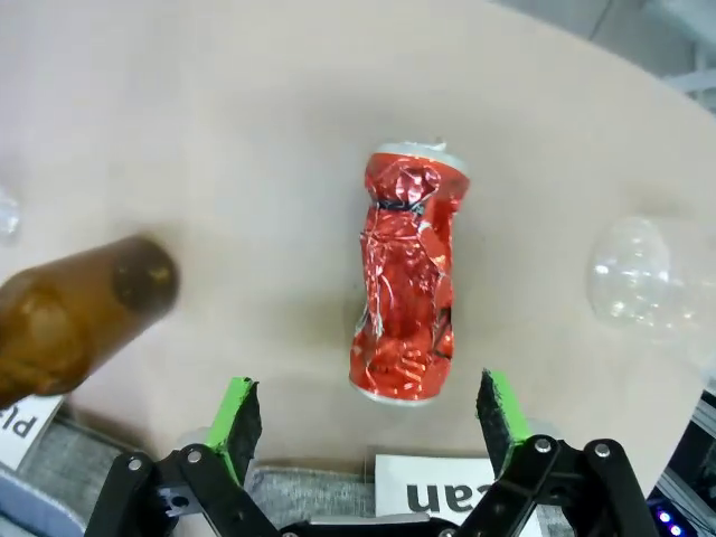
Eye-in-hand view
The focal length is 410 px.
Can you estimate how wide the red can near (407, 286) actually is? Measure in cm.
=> 4.3
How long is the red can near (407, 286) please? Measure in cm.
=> 12.1
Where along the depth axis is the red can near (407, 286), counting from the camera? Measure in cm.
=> 19.1
